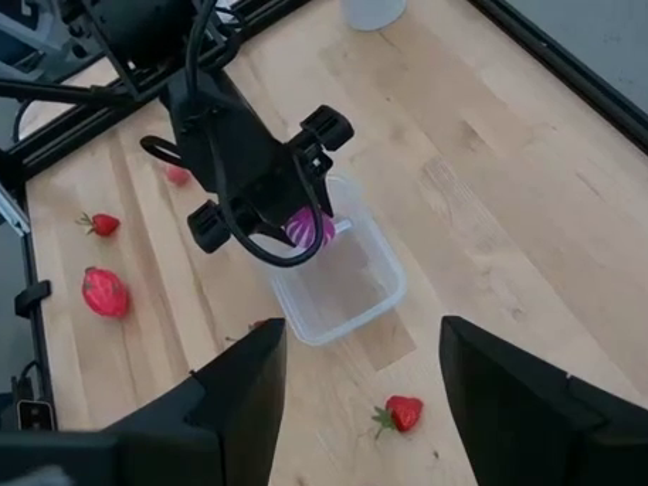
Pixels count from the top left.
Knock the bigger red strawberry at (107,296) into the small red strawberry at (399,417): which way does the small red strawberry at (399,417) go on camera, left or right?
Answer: right
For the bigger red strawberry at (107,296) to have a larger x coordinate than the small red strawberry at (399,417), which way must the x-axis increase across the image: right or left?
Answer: left
